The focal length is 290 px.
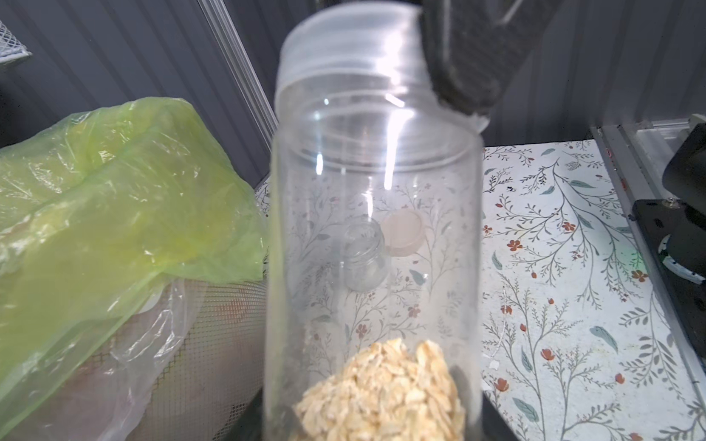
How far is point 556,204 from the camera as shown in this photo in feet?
1.363

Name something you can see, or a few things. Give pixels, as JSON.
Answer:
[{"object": "oatmeal", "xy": [379, 407]}, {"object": "translucent cap", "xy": [348, 40]}]

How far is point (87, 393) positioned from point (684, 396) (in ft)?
1.424

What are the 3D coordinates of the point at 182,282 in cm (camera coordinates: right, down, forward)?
(-10.5, 3.6, 18.3)

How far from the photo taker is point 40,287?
12.6 centimetres

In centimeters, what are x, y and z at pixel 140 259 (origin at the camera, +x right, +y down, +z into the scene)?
(-11.1, 1.9, 15.6)

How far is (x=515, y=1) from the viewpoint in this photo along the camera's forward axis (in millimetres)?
55

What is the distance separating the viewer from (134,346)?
167mm

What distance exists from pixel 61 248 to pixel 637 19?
27.35 inches

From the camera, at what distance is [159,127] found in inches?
7.32

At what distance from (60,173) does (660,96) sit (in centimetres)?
83.5

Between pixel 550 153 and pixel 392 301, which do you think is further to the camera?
pixel 550 153

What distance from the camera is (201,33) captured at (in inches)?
24.73

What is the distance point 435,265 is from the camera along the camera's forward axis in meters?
0.061

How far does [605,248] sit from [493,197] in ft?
0.537

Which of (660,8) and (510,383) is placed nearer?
(510,383)

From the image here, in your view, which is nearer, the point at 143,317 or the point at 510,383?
the point at 143,317

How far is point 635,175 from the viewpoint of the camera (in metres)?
0.411
